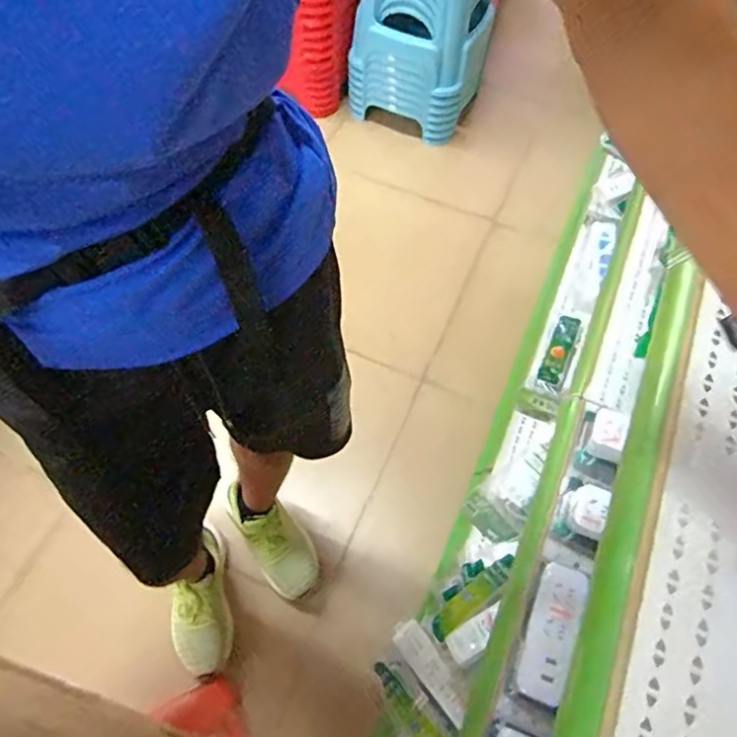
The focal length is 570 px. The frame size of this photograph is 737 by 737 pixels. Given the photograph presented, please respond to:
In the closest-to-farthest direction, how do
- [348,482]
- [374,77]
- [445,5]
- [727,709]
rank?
[727,709]
[348,482]
[445,5]
[374,77]

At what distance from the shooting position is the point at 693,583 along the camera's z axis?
0.405 m

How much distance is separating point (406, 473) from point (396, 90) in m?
1.157

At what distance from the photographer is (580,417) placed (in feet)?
2.618

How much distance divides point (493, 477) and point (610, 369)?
37.4 cm

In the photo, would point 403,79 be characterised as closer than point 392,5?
No

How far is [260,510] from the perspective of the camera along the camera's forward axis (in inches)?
45.32

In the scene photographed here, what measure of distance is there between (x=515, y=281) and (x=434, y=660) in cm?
111.1

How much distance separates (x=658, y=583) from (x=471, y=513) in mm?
703

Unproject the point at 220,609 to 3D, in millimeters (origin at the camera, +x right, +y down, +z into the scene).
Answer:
(-282, 459, 1083)

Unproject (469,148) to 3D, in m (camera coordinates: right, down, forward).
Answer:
(0.378, -0.821, 2.118)

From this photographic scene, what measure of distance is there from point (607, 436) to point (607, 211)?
3.096 feet

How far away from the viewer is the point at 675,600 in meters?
0.399

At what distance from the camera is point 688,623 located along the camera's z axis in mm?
393

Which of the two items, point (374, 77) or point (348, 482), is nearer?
point (348, 482)

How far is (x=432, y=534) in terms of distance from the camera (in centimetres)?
131.9

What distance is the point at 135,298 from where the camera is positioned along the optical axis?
435 millimetres

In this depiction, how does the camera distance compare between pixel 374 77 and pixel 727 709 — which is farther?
pixel 374 77

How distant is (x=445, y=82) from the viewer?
1.663 meters

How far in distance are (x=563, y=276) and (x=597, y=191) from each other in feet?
0.965

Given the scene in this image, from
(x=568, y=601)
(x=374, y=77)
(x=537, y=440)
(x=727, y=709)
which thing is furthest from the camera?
(x=374, y=77)

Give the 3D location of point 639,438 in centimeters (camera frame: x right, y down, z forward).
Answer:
(22.8, 5.9, 47.7)

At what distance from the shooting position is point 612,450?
730 millimetres
